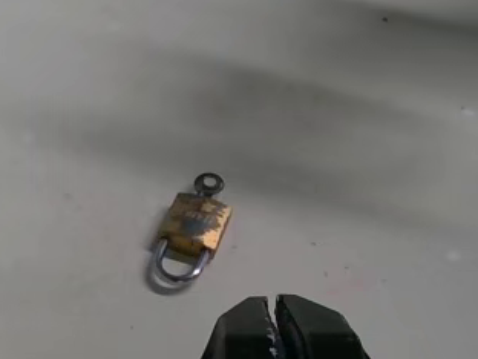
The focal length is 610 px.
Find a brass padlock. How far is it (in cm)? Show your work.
Pixel: (193, 227)
Endpoints: (166, 214), (219, 241)
Size in the image = √((219 − 166)² + (241 − 214)²) = 59 px
Physical size ≈ 2.3 cm
Depth = focal length × physical size ÷ size in the image = 610 × 2.3 ÷ 59 = 23.8 cm
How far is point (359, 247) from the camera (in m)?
0.23
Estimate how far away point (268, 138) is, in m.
0.27
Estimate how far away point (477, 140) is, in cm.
28.1
